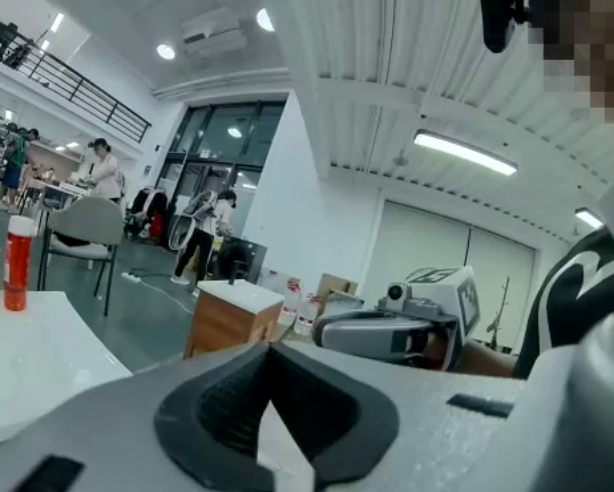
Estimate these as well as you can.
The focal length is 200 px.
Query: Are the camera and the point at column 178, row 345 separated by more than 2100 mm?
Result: no
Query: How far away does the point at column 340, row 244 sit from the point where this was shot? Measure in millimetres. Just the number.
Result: 3579
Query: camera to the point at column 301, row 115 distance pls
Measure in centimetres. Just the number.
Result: 398.7
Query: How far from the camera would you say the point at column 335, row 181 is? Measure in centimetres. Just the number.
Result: 372.5
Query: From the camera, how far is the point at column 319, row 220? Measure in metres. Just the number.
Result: 3.674
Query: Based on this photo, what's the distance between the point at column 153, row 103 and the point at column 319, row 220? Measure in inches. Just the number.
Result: 267.2
